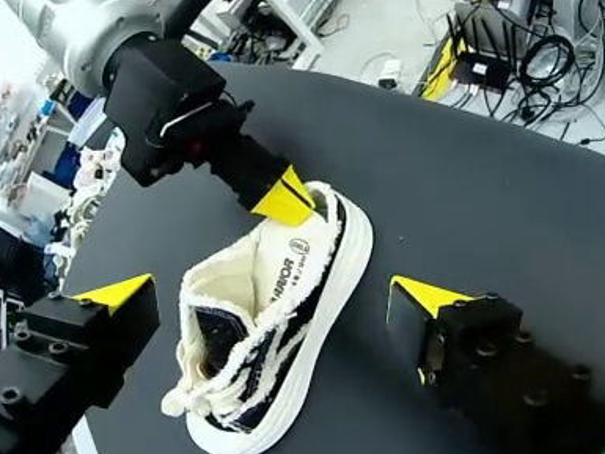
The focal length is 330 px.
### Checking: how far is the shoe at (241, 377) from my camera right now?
Somewhere near 206 millimetres.

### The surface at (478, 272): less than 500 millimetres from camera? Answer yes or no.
Yes

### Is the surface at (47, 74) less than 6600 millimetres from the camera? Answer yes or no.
Yes

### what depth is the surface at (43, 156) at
About 3270 millimetres.

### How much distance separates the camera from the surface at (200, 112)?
It's about 221 millimetres away.

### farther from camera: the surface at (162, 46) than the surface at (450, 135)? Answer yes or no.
No

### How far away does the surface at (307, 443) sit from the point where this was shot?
About 241 millimetres from the camera.

